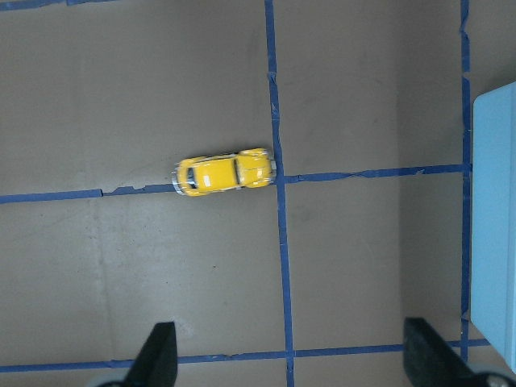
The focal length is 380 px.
Prompt: If this photo were flipped top-to-bottom, on which side of centre would the light blue bin located at <493, 269> be: right or left?
Response: right

Prompt: Counting everything to the gripper's left as seen by the camera, is the yellow beetle car one of the things counted?
Response: yes

